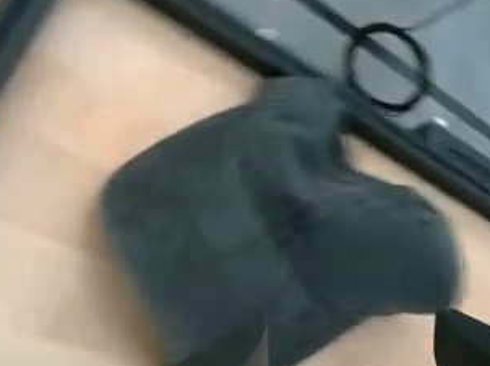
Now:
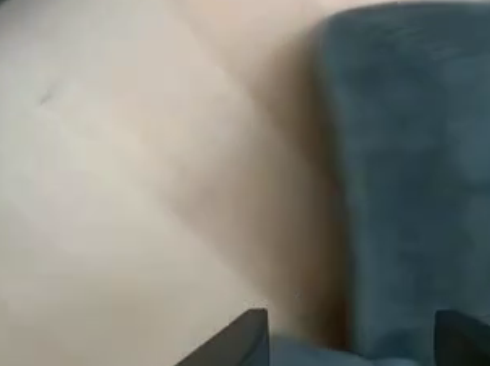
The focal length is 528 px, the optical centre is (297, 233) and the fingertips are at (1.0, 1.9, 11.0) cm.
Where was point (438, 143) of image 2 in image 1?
[192, 237]
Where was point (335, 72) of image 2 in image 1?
[112, 219]
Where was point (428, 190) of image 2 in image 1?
[196, 267]
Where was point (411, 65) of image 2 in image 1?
[164, 191]
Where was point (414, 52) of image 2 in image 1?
[164, 184]
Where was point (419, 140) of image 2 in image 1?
[174, 242]
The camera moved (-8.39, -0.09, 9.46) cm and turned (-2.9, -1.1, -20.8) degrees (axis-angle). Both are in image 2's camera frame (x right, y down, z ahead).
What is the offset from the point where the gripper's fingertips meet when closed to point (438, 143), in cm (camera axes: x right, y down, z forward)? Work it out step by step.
Same point in image 1: (192, 237)
Lens distortion: small
Corrected for the turn = (192, 237) rotated by (2.9, 1.1, 20.8) degrees = (212, 175)
Disparity in x = 212 - 438 = -226 px
Pixels from centre = 212 - 297 = -85 px
Depth = (focal length * move right - pixels from centre * move ahead) / disparity = (528 * (-8.39) - (-85) * 9.46) / (-226) = (-4429.92 - (-804.1)) / (-226) = -3625.82 / (-226) = 16.0 cm
Right of the camera = (x - centre x) * depth / focal length = (438 - 297) * 16.0 / 528 = 4.3 cm
Down from the camera = (y - centre y) * depth / focal length = (143 - 233) * 16.0 / 528 = -2.7 cm
From the fingertips = (right, down, depth) - fingertips = (4.3, -2.7, 16.0) - (1.0, 1.9, 11.0) = (3.3, -4.6, 5.0) cm
Between the fingers? no
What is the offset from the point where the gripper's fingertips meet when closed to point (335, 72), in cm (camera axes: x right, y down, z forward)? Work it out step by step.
Same point in image 1: (112, 219)
Lens distortion: small
Corrected for the turn = (112, 219) rotated by (2.9, 1.1, 20.8) degrees = (144, 130)
Disparity in x = 144 - 335 = -191 px
Pixels from centre = 144 - 297 = -153 px
Depth = (focal length * move right - pixels from centre * move ahead) / disparity = (528 * (-8.39) - (-153) * 9.46) / (-191) = (-4429.92 - (-1447.38)) / (-191) = -2982.54 / (-191) = 15.6 cm
Right of the camera = (x - centre x) * depth / focal length = (335 - 297) * 15.6 / 528 = 1.1 cm
Down from the camera = (y - centre y) * depth / focal length = (72 - 233) * 15.6 / 528 = -4.8 cm
From the fingertips = (right, down, depth) - fingertips = (1.1, -4.8, 15.6) - (1.0, 1.9, 11.0) = (0.1, -6.7, 4.6) cm
Between the fingers? no
